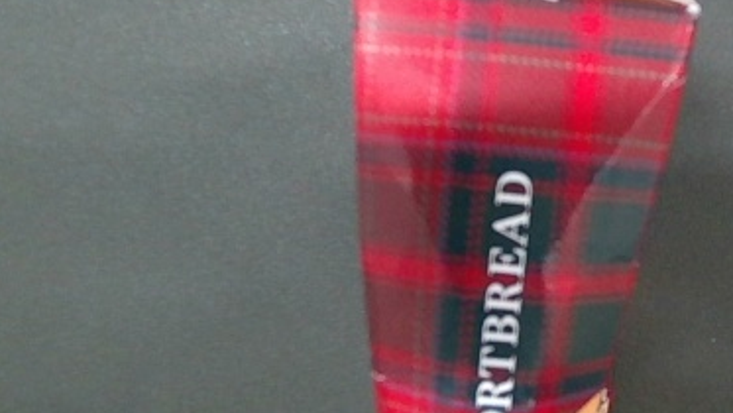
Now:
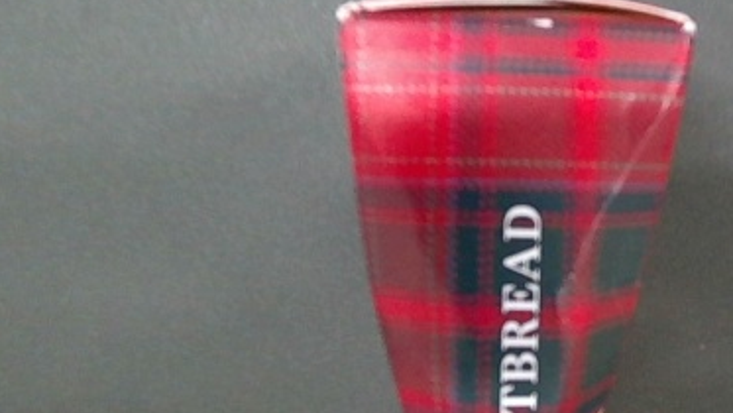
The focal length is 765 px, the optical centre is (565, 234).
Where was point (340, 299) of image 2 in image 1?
[344, 290]
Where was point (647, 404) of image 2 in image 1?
[656, 398]
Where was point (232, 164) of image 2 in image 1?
[234, 151]
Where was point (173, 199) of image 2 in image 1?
[174, 187]
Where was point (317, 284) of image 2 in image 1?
[320, 274]
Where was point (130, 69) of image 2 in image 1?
[129, 54]
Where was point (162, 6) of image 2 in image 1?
out of view
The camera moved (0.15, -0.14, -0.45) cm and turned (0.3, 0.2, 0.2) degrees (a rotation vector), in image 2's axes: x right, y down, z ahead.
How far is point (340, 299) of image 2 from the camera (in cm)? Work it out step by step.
Match in image 1: (344, 290)
Lens distortion: small
Without the rotation = (344, 290) rotated by (-0.3, -0.2, -0.2) degrees = (341, 295)
Disparity in y = 295 - 299 = -4 px, too small to triangulate
Estimated depth ≈ 20.3 cm
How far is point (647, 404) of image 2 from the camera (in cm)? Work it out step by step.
Match in image 1: (656, 398)
Lens distortion: small
Without the rotation = (656, 398) rotated by (-0.3, -0.2, -0.2) degrees = (654, 402)
Disparity in x = 654 - 647 = 7 px, too small to triangulate
Estimated depth ≈ 21.2 cm
